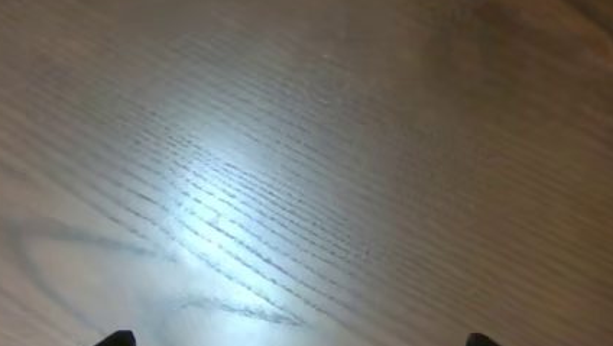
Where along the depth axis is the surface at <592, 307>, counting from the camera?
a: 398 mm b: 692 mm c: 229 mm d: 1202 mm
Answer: c
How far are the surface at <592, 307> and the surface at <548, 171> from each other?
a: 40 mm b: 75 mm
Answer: b
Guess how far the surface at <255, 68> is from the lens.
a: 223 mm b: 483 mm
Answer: a
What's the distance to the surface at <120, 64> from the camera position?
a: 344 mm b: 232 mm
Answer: b
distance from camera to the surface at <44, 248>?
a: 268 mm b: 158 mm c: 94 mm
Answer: a
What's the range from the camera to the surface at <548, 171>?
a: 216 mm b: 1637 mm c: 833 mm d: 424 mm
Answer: a
